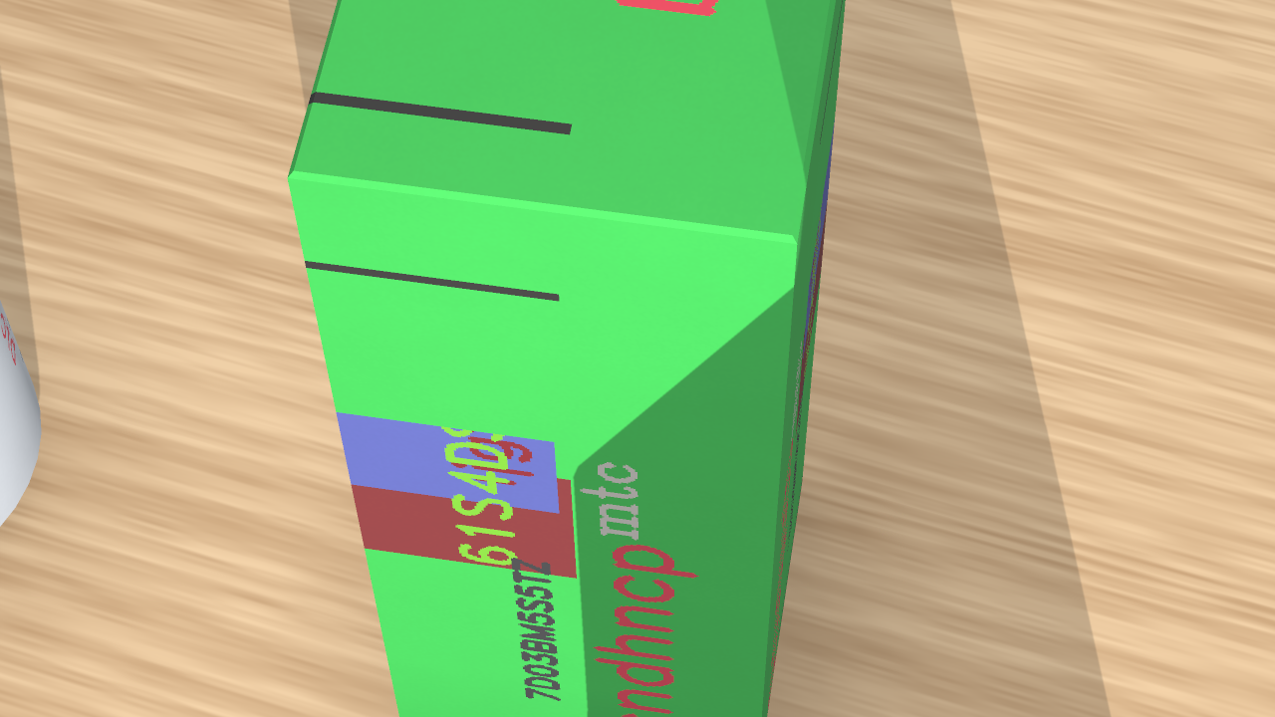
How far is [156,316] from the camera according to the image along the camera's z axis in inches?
23.09

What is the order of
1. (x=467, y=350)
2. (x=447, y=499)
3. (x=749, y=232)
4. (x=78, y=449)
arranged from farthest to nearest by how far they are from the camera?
(x=78, y=449)
(x=447, y=499)
(x=467, y=350)
(x=749, y=232)

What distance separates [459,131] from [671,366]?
50 mm

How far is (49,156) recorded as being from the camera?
609mm

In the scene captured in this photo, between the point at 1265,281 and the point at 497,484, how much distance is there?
0.740 ft

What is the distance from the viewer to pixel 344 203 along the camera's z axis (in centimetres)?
37.2

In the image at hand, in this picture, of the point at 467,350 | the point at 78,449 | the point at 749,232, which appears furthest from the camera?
the point at 78,449

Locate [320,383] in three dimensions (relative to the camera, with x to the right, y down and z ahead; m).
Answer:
(-0.068, 0.005, 0.577)

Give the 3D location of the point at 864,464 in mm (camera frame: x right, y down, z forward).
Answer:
(48, 22, 565)

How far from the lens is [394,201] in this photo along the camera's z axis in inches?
14.55

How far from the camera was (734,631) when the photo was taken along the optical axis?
1.534 ft

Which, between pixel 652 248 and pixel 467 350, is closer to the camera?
pixel 652 248

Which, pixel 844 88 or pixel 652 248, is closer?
pixel 652 248

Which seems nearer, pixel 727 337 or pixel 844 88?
pixel 727 337

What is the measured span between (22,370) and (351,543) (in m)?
0.076

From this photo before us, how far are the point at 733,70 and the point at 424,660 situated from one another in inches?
6.50

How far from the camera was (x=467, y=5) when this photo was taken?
15.10 inches

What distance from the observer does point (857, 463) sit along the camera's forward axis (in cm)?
56.6

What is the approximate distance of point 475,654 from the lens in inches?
19.43

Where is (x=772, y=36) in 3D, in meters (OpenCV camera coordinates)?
(0.019, -0.046, 0.380)

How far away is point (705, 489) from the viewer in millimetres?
425

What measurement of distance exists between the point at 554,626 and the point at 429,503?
0.045 metres

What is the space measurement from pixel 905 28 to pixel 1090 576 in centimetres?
14.7
